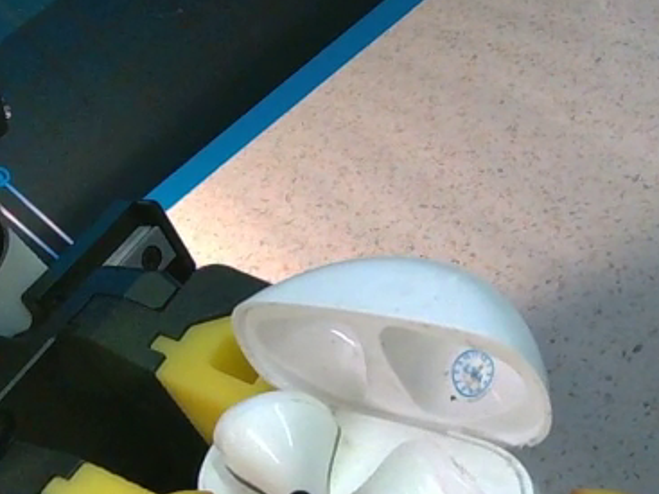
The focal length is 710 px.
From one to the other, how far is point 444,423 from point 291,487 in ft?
0.070

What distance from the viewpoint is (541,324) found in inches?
13.99

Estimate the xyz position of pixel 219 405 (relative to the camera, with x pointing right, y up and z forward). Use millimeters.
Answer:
(-17, -25, 114)

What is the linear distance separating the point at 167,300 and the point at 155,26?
0.538 meters

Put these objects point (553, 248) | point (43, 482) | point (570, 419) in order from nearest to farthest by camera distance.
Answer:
point (43, 482) → point (570, 419) → point (553, 248)

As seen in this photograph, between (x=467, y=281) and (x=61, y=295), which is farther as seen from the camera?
(x=61, y=295)

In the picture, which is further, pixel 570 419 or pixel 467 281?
pixel 570 419

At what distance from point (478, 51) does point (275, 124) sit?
18.5 cm

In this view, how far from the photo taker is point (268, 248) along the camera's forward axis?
1.673 ft

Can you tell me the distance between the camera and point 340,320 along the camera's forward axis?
3.60 inches

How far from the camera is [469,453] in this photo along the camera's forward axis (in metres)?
0.084

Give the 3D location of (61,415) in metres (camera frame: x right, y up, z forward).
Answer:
(-0.047, -0.030, 0.127)

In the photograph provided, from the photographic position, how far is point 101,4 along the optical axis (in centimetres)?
58.7

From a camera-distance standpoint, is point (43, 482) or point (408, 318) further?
point (43, 482)

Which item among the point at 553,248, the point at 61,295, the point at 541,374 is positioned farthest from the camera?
the point at 553,248

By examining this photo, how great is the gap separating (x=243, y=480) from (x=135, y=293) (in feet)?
0.160

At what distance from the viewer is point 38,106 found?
0.599 m

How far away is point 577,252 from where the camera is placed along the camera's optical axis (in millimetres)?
374

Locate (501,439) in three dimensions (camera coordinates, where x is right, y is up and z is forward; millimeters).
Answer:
(22, -24, 86)

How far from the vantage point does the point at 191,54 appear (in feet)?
2.101

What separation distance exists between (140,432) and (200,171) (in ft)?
1.750

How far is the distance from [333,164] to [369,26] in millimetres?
212

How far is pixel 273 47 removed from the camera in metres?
0.675
